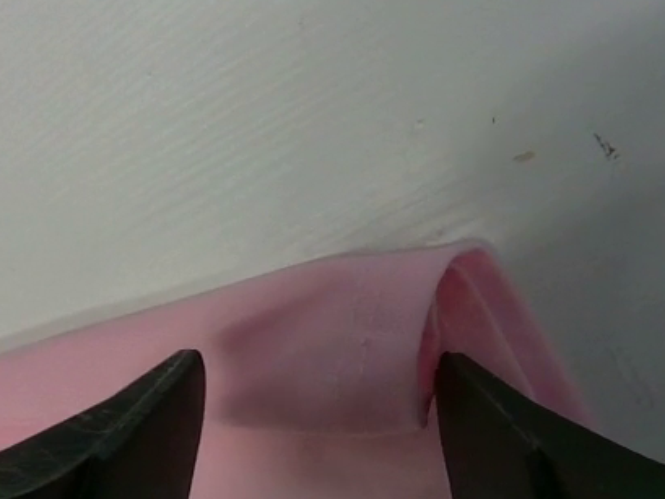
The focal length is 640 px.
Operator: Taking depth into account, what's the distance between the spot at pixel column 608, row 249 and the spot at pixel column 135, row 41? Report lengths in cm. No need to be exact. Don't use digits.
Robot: thirteen centimetres
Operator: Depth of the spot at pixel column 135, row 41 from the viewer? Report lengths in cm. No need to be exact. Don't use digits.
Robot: seventeen centimetres
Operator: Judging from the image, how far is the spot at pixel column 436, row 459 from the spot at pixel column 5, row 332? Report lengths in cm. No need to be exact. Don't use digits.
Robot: thirteen centimetres
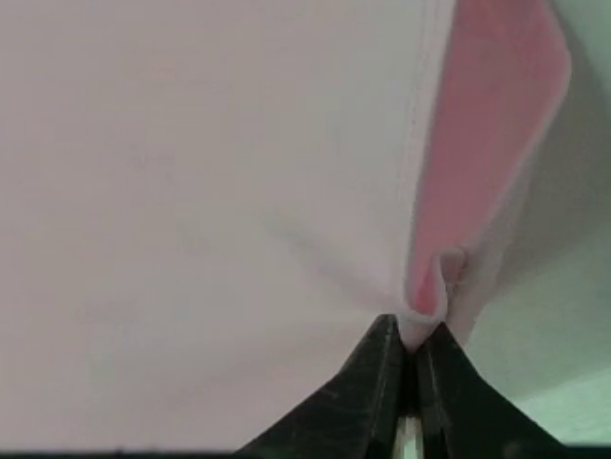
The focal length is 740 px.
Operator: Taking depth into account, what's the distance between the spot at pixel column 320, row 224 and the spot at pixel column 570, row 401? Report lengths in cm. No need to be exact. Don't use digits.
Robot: eleven centimetres
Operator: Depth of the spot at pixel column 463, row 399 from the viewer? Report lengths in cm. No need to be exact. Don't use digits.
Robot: nine centimetres
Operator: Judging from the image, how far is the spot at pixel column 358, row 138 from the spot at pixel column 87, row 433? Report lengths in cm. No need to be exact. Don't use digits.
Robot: nineteen centimetres
